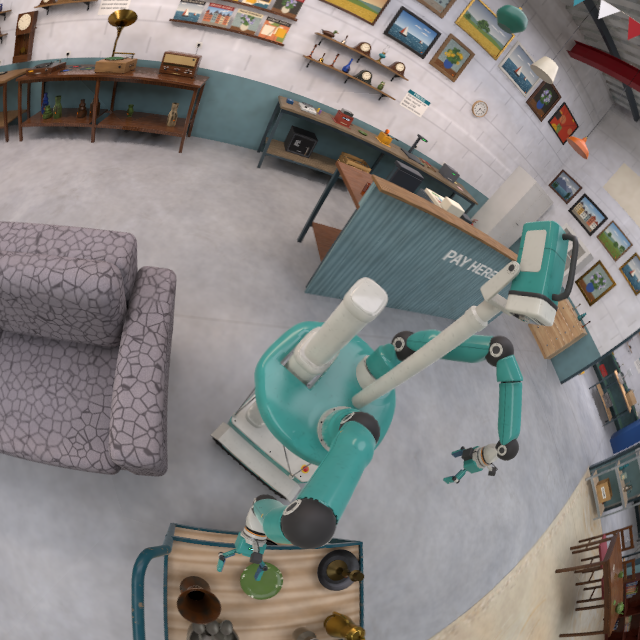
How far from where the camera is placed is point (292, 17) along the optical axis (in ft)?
6.671

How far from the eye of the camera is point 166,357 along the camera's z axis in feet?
3.390

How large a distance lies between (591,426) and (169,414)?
762.4 centimetres

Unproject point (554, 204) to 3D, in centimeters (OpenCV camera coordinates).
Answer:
(499.0, -245.8, 442.4)

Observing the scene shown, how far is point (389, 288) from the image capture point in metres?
2.547

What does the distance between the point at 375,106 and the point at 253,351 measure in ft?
12.164

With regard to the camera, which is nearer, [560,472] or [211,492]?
[211,492]

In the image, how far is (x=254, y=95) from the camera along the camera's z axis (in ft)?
9.558

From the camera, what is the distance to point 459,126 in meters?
3.574

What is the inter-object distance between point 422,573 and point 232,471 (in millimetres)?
1516

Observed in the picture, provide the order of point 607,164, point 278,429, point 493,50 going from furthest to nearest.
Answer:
point 607,164
point 493,50
point 278,429

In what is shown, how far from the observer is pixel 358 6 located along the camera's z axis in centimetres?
198.8

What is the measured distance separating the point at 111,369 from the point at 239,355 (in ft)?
2.899

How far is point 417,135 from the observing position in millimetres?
3554

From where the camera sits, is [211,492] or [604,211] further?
[604,211]

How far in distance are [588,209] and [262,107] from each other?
20.116ft

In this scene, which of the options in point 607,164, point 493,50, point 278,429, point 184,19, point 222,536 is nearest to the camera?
point 278,429

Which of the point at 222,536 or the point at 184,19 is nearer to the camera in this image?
the point at 222,536

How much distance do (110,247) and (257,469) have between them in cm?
123.1

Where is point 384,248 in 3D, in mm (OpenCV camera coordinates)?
(485, -538, 2107)

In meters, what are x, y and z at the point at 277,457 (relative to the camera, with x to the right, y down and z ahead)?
(-0.214, 0.694, 1.345)

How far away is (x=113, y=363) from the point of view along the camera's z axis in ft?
3.428

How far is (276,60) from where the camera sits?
2.551m
